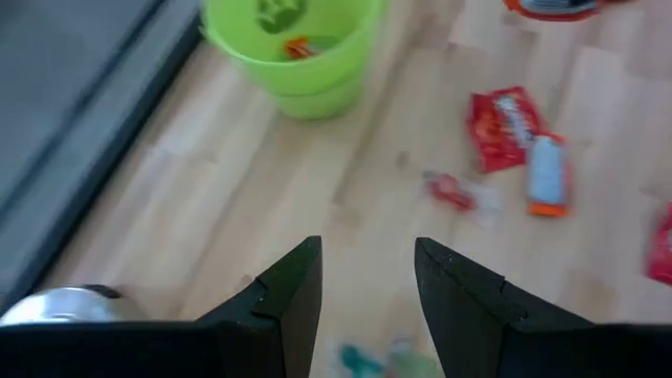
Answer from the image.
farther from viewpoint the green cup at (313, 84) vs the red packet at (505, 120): the red packet
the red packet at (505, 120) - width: 69 millimetres
